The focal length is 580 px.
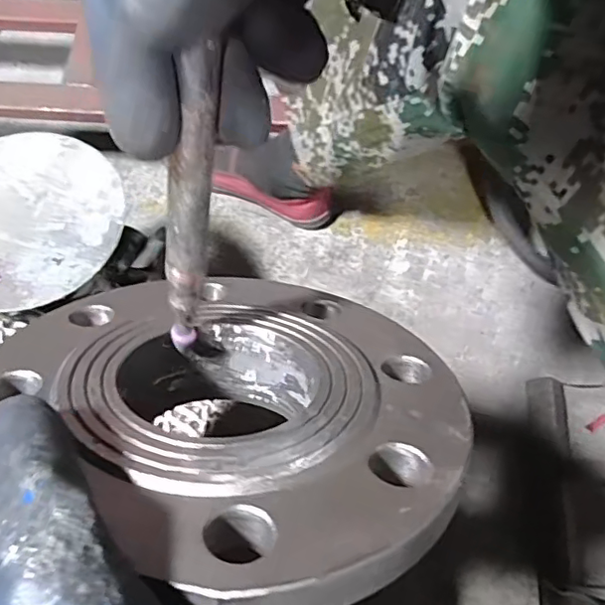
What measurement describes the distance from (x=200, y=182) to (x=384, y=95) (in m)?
0.32

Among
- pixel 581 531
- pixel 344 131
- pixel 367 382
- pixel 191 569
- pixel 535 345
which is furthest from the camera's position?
pixel 535 345

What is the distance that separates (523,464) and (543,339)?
5.89 inches

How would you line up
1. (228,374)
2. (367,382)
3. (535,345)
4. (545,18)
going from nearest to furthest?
(367,382)
(228,374)
(545,18)
(535,345)

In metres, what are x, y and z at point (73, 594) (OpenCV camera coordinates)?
(-0.052, 0.066, 0.128)

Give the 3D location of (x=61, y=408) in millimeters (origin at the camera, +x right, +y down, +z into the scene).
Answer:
(-88, 39, 205)

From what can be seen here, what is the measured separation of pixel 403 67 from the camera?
0.45 metres

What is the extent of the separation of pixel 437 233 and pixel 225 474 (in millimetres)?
626

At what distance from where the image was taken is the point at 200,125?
187 millimetres

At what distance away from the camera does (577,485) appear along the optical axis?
25.82 inches

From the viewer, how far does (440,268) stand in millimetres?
741

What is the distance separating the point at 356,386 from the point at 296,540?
78mm

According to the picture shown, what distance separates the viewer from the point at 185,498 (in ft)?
0.58

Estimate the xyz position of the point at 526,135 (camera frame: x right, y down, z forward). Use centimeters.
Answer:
(14.0, -10.5, 38.2)

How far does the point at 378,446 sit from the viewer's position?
20.7cm

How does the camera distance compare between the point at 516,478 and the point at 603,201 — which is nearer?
the point at 603,201

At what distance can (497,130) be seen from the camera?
0.39 meters

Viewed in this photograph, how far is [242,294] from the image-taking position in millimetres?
311

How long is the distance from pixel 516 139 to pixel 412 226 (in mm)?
378

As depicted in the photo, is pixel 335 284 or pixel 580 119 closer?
pixel 580 119

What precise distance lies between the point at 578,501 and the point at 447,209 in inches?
14.83

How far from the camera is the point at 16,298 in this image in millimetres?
438

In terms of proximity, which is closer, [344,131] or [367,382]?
[367,382]
